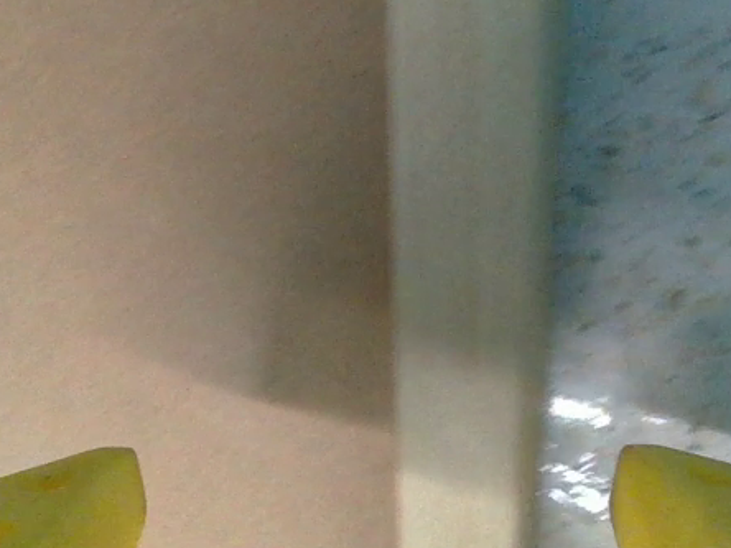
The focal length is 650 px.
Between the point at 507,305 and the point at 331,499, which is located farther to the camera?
the point at 331,499

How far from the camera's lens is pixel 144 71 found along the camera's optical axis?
0.12 metres

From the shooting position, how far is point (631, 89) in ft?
0.29

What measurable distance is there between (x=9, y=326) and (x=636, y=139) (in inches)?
5.38

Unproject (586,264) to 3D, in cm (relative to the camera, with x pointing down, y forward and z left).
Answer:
(-0.2, 10.0, -3.5)

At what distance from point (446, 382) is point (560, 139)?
43 mm

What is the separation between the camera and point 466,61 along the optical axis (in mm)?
92

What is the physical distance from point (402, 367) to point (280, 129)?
4.6 cm

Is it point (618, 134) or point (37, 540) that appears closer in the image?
point (37, 540)

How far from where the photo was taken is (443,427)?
109 mm

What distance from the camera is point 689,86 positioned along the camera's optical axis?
87 millimetres

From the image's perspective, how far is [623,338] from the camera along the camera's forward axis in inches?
4.02

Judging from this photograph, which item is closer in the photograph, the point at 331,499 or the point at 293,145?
the point at 293,145

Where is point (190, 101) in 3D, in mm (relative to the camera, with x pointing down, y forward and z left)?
(-31, 115, 32)

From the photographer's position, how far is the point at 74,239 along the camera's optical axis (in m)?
0.13

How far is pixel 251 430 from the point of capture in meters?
0.13

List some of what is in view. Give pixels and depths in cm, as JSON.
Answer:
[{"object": "backing board", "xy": [84, 134], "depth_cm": 12.5}]

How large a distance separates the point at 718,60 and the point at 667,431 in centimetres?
5.8
